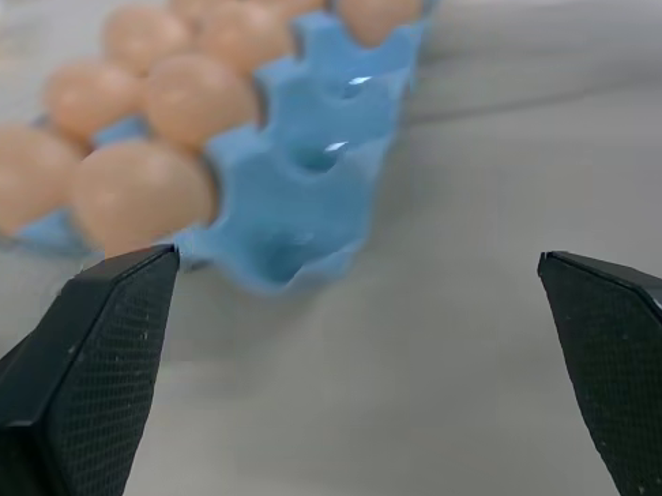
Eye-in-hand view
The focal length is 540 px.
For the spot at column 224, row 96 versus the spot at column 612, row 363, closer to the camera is the spot at column 612, row 363.
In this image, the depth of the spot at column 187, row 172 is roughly 16.5 cm.
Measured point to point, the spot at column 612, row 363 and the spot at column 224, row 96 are 14.9 cm apart.
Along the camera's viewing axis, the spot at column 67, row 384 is 6.0 cm out.
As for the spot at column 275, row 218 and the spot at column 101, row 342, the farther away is the spot at column 275, row 218.
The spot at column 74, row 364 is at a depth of 6.2 cm.
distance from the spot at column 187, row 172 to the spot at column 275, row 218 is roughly 3.2 cm
